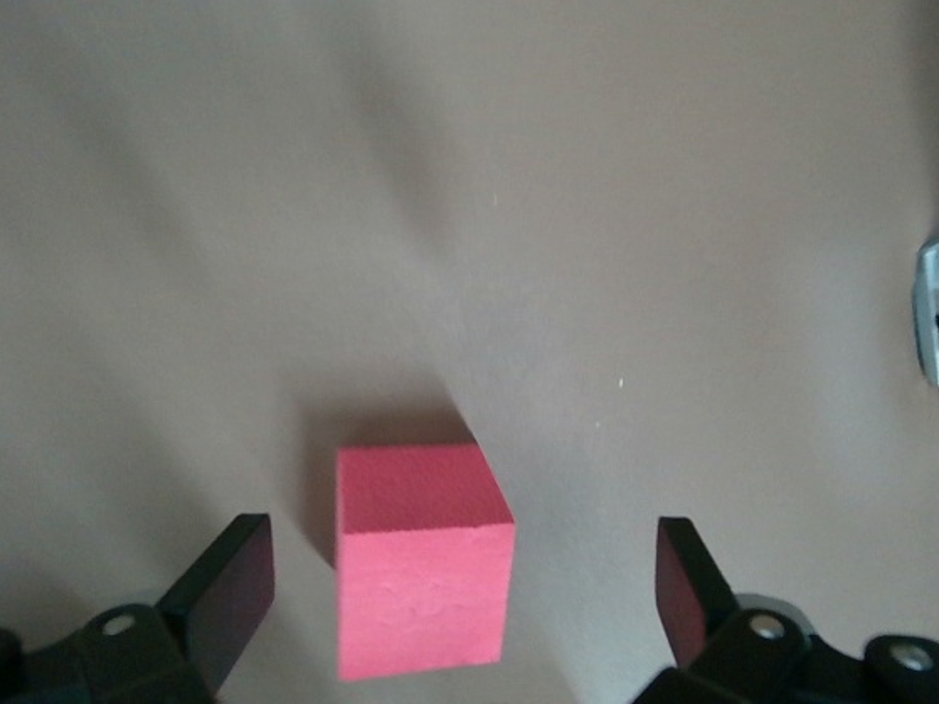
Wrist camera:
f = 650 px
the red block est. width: 0.061 meters.
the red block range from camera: 0.224 meters.
